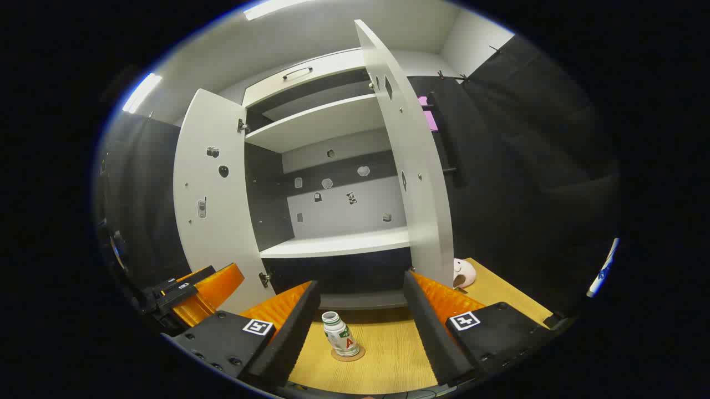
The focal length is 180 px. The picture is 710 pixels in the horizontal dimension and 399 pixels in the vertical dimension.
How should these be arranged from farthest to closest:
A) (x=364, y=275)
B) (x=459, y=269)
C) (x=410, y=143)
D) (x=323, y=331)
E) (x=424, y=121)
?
1. (x=364, y=275)
2. (x=459, y=269)
3. (x=323, y=331)
4. (x=410, y=143)
5. (x=424, y=121)

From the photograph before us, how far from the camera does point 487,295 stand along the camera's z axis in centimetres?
46.4

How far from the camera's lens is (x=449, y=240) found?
0.174m

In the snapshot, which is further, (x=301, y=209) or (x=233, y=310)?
(x=301, y=209)

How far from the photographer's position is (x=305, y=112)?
0.475 m

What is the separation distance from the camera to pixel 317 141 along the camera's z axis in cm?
76.3

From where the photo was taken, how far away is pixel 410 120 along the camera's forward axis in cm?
18.8

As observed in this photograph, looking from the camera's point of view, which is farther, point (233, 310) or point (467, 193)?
point (467, 193)

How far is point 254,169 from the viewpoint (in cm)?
59.2

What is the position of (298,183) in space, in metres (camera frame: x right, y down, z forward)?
(-0.275, -0.110, 0.818)

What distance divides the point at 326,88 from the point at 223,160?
47.2 centimetres

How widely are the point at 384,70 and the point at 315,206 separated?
2.304ft

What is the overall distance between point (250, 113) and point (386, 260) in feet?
3.169

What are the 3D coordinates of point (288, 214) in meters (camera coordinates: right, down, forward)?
(-0.326, 0.056, 0.810)

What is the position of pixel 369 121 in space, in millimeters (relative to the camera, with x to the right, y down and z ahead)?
(55, -369, 634)

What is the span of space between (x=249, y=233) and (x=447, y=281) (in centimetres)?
58.8

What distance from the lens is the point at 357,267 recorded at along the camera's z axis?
2.774ft

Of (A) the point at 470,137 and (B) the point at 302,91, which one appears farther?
(A) the point at 470,137

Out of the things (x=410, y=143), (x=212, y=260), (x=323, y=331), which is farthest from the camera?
(x=323, y=331)

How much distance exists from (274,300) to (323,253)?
1.358 ft

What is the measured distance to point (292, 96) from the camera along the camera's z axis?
0.543 meters

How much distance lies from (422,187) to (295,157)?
73.9 centimetres

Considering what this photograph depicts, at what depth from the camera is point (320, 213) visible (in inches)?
32.15
